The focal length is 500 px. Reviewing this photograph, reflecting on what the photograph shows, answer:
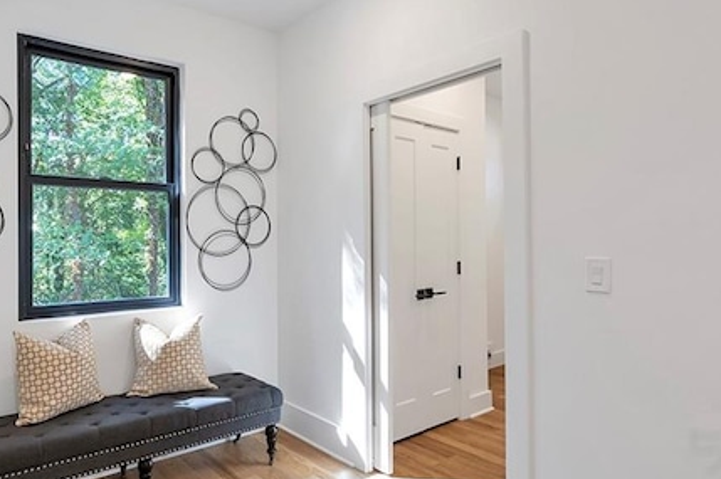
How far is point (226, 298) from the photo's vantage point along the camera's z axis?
3.26 meters

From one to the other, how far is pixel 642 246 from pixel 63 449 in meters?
2.48

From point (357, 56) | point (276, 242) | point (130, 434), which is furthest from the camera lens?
point (276, 242)

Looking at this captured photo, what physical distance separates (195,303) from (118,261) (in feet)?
1.77

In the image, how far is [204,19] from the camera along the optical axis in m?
3.16

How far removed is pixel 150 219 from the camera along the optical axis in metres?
3.01

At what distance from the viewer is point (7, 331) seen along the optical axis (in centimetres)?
237

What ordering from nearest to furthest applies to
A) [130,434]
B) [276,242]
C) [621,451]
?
[621,451] < [130,434] < [276,242]

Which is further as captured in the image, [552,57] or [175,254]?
[175,254]

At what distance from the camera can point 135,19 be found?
2852mm

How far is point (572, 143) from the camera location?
205cm

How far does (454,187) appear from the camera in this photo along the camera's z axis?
3830mm

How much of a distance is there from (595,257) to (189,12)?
2707 millimetres

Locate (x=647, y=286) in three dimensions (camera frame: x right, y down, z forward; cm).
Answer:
(98, 16, 188)

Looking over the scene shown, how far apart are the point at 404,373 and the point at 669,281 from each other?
1.88m

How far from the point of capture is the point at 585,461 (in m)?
2.04

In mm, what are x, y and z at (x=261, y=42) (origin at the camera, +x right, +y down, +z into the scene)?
(-706, -1377, 3454)

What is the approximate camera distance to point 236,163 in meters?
3.31

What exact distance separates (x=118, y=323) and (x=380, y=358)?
152 cm

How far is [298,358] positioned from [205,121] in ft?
5.52

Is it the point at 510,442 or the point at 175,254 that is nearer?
the point at 510,442

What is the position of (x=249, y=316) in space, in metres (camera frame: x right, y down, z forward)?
(-0.77, 0.53, 3.38)
